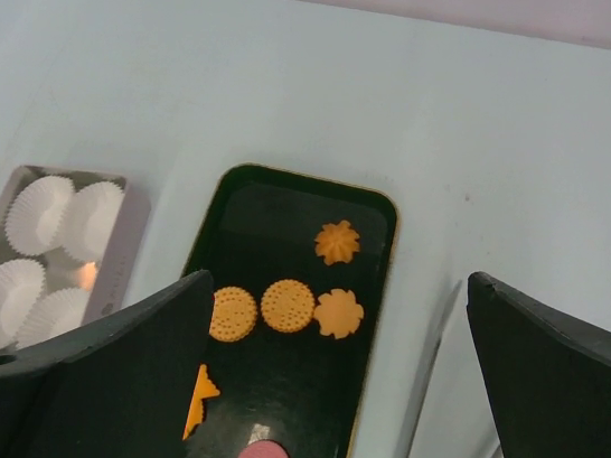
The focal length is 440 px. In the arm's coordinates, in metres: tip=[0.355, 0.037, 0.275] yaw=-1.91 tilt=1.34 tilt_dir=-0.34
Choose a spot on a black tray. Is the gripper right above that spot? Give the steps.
Black tray: pixel (290, 385)
Where the gripper would land: (339, 378)
Offset right in the picture ~ -0.042 m
Offset up in the picture ~ -0.006 m
Picture right, in the arm's axes = (cos(yaw), sin(yaw)) = (cos(-1.91), sin(-1.91)) = (-0.333, -0.943)
Picture up, in the arm's axes = (-sin(yaw), cos(yaw)) = (0.943, -0.333)
Move = offset right * picture right + offset up * picture up = -0.042 * (-0.333, -0.943) + (-0.006) * (0.943, -0.333) = (0.008, 0.042) m
New position = tip + move = (0.355, 0.037) + (0.008, 0.042) = (0.363, 0.079) m
Length of the move = sqrt(0.008**2 + 0.042**2) = 0.043 m
Lined up (within 0.02 m)? 0.043 >= 0.02, so no
